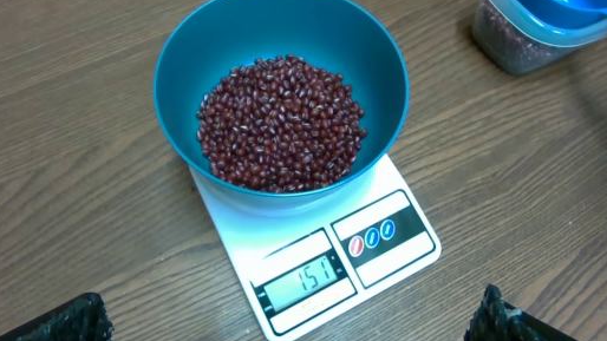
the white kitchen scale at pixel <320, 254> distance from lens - 29.2 cm
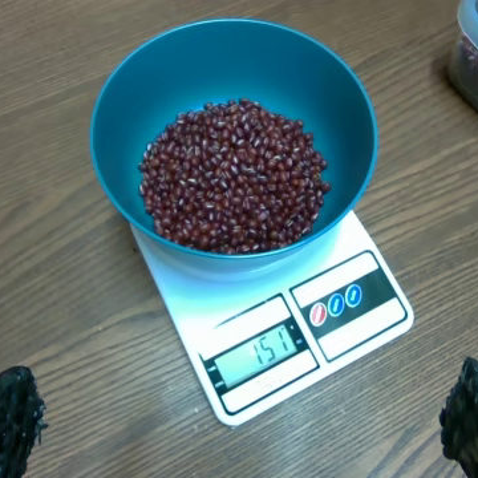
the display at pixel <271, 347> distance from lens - 28.7 cm
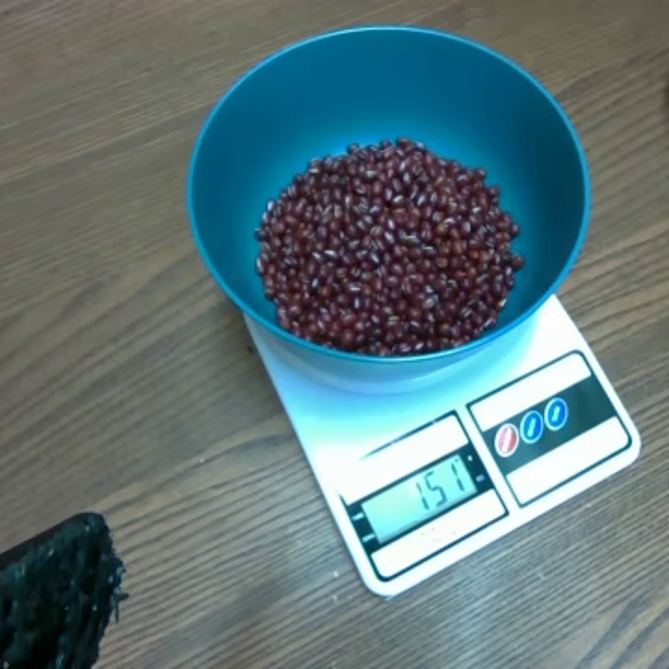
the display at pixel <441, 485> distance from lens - 28.7 cm
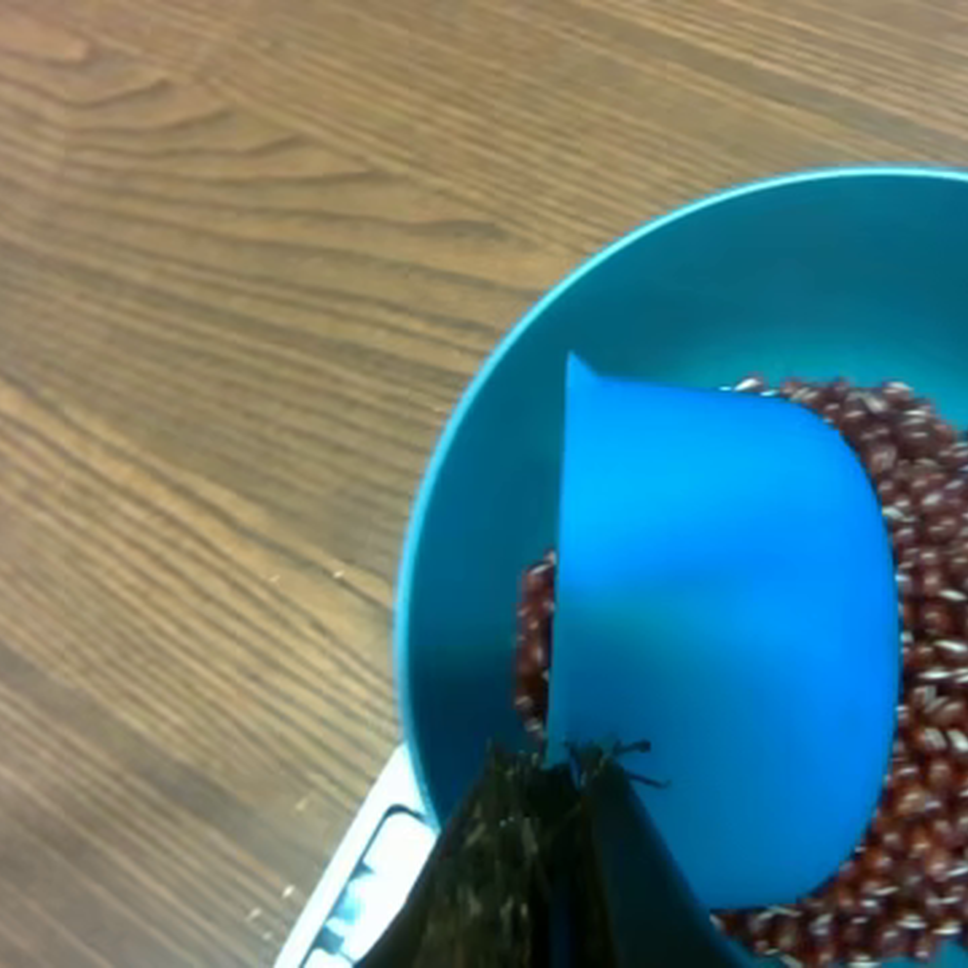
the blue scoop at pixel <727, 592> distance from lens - 10.6 cm
